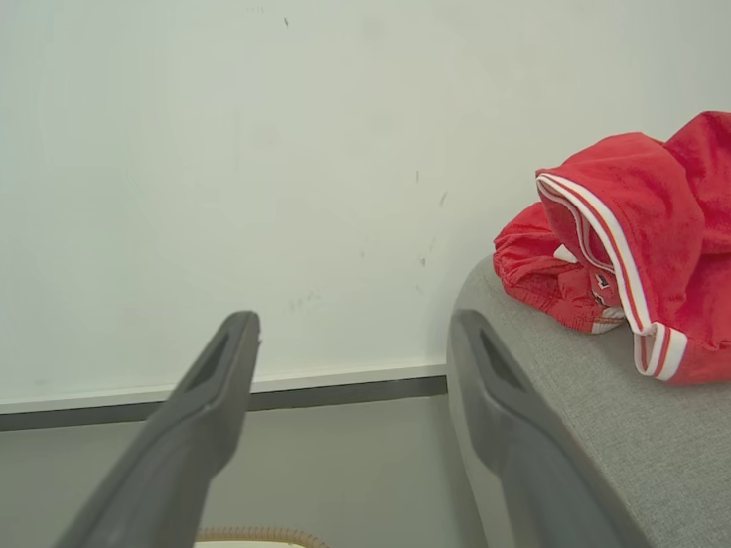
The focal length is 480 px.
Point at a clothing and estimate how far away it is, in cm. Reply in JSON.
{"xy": [664, 212], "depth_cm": 29.8}
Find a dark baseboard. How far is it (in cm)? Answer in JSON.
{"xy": [413, 386], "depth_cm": 80.9}
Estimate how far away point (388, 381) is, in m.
0.802
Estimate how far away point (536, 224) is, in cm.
46.9
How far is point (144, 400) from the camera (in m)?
0.810
